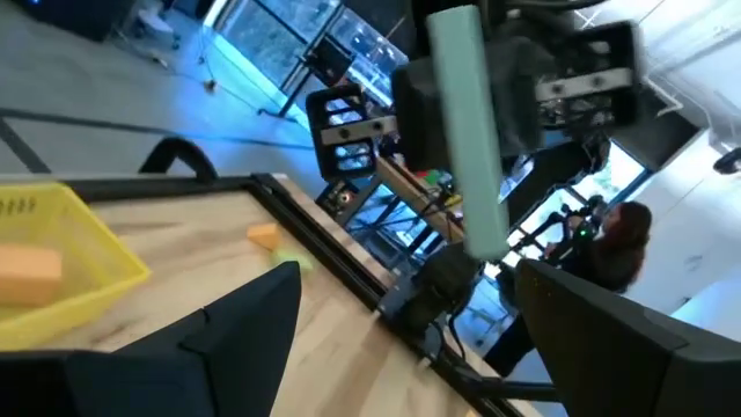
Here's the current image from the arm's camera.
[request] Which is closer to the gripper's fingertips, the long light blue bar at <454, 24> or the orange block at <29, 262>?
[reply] the long light blue bar
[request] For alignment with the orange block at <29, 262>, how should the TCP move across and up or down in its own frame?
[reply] left by 25.4 cm and down by 6.7 cm
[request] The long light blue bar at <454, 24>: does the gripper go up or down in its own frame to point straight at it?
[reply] up
